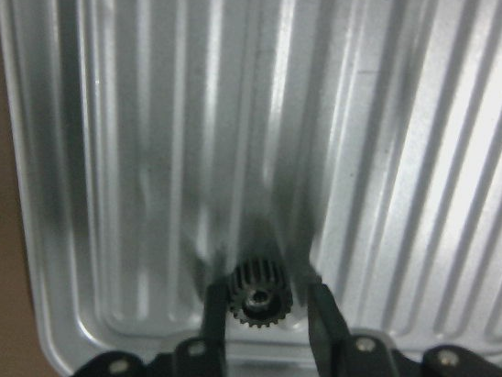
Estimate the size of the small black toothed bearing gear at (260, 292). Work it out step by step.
Physical size ≈ 2.3 cm
Endpoints: (258, 257), (262, 325)
Size in the image = √((262 − 258)² + (325 − 257)²) = 68 px
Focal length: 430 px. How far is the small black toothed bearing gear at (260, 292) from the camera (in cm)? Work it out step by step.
Distance = focal length × physical size / size in the image = 430 × 2.3 / 68 = 14.5 cm
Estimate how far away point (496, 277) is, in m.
0.155
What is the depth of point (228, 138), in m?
0.135
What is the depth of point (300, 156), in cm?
13.7
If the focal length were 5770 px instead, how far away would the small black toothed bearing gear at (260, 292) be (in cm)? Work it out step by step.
Distance = focal length × physical size / size in the image = 5770 × 2.3 / 68 = 195.2 cm
